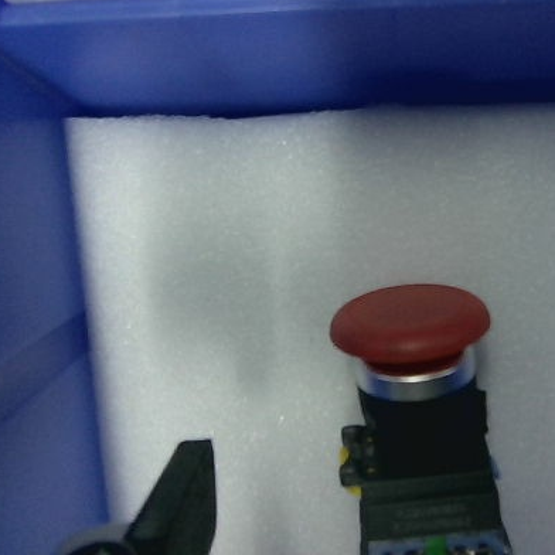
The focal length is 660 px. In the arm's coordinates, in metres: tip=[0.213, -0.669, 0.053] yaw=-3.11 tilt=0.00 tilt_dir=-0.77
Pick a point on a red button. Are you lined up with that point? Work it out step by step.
Red button: at (405, 329)
Where the gripper would land: (421, 453)
Offset right in the picture ≈ -0.004 m
Offset up in the picture ≈ 0.033 m
Picture right, in the arm's axes = (cos(yaw), sin(yaw)) = (cos(-3.11), sin(-3.11)) = (-1.000, -0.032)
Picture up, in the arm's axes = (-sin(yaw), cos(yaw)) = (0.032, -1.000)
Move = offset right * picture right + offset up * picture up = -0.004 * (-1.000, -0.032) + 0.033 * (0.032, -1.000) = (0.005, -0.033) m
Target = tip + move = (0.213, -0.669) + (0.005, -0.033) = (0.218, -0.702) m
Length of the move = sqrt(0.005^2 + (-0.033)^2) = 0.033 m
Lined up (within 0.02 m)? 0.033 >= 0.02, so no
